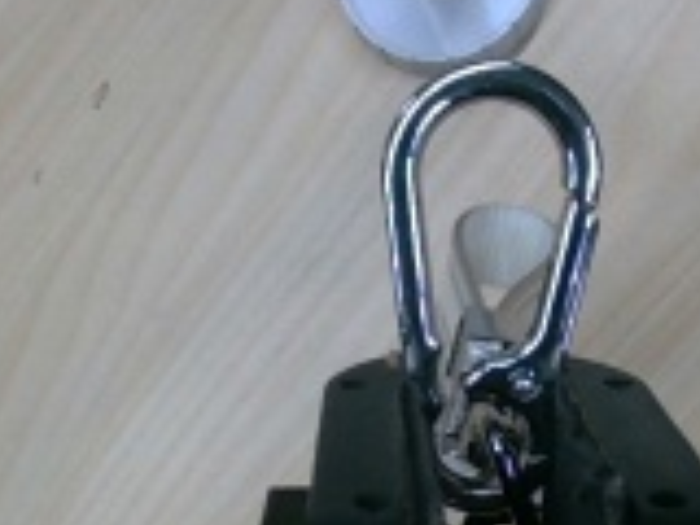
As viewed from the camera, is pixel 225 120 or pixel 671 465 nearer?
pixel 671 465

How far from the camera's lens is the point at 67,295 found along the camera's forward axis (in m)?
0.307

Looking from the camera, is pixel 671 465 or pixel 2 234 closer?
pixel 671 465

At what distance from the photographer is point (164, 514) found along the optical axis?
298 millimetres

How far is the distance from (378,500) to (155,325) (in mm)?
231

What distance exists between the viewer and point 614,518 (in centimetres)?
7.4

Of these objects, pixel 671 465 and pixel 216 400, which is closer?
pixel 671 465

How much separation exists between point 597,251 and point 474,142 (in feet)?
0.155

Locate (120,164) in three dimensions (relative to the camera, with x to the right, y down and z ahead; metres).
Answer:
(-0.070, -0.030, 0.303)

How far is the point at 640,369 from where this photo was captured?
0.265m

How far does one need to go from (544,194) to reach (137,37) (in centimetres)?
13.3

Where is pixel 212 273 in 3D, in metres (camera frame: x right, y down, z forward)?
(-0.042, 0.004, 0.296)

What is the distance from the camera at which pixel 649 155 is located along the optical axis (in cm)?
26.7

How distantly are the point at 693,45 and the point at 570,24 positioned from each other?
3.4 centimetres

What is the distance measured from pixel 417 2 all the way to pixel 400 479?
0.212 m

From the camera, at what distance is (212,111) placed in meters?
0.297

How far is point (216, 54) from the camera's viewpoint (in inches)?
11.71

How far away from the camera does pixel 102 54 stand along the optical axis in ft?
1.003

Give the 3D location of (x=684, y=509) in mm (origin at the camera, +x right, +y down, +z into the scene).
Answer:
(26, 19, 71)

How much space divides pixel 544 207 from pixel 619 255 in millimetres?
25

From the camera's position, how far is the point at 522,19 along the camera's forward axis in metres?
0.267
